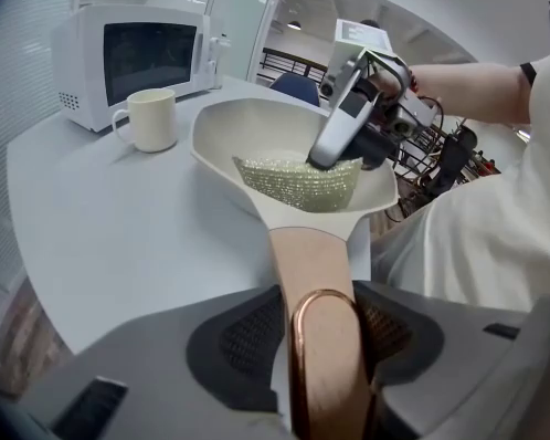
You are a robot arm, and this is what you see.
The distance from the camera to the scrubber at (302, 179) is 140 mm.
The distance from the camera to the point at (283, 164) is 144 mm.
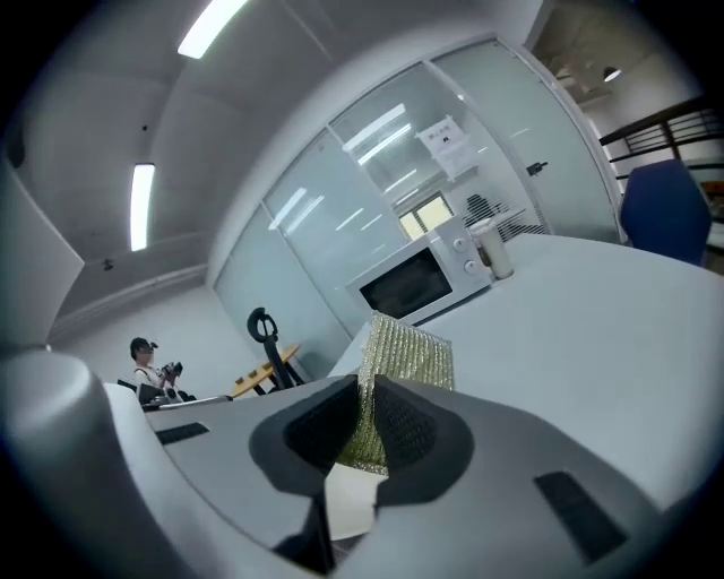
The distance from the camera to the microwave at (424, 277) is 494 mm.
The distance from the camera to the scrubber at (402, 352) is 122 mm.
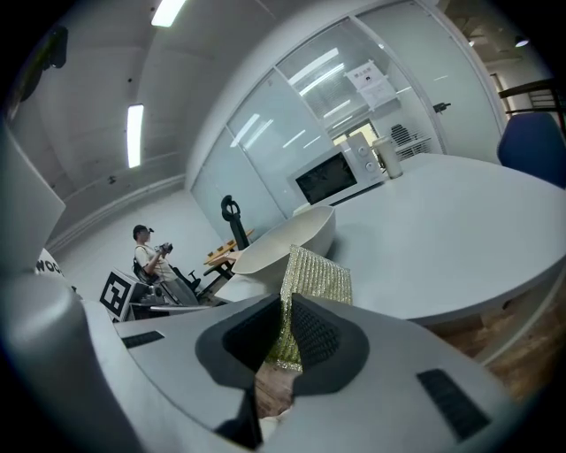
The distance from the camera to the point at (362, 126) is 1037 mm.
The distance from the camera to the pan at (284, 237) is 480 mm.
